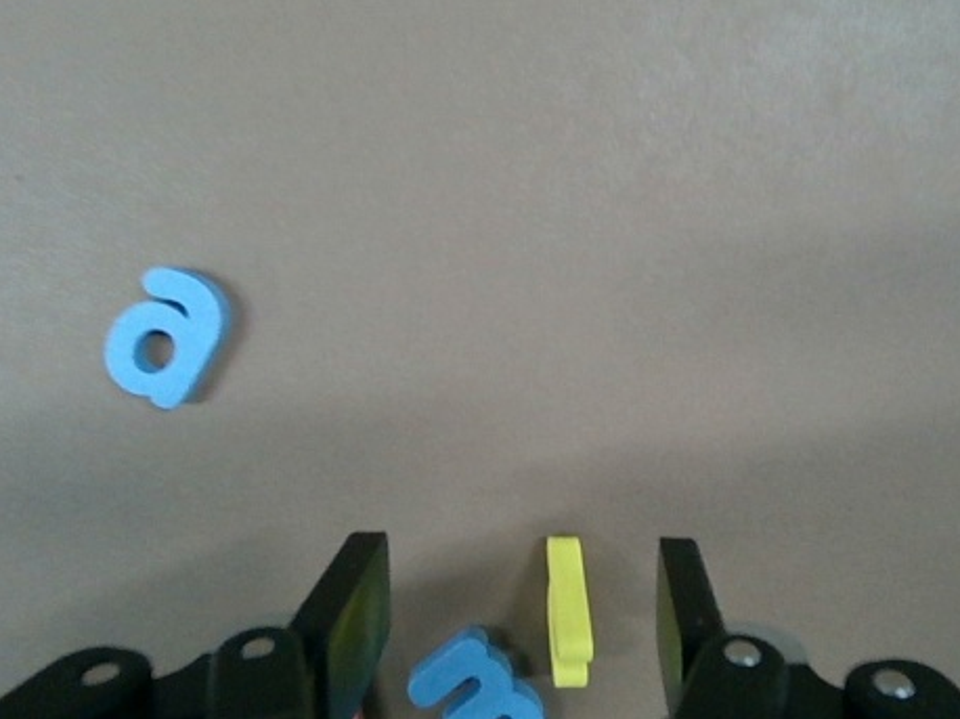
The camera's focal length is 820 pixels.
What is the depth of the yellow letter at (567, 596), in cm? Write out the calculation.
Actual span ≈ 3.8 cm
Edge pixels: (562, 534), (575, 689)
Apparent span = sqrt((575 - 562)^2 + (689 - 534)^2) = 156 px
Depth = focal length * actual span / apparent span = 820 * 3.8 / 156 = 20.0 cm
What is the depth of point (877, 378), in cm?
22.8
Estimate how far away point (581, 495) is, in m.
0.222
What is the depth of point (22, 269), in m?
0.206
